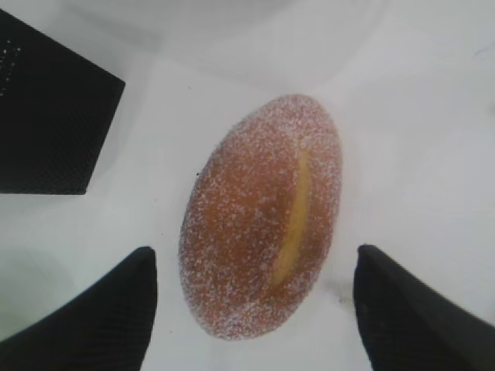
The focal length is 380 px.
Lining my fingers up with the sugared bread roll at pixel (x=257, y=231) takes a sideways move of 0.1 cm right.
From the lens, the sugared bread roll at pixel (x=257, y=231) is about 14.0 cm away.
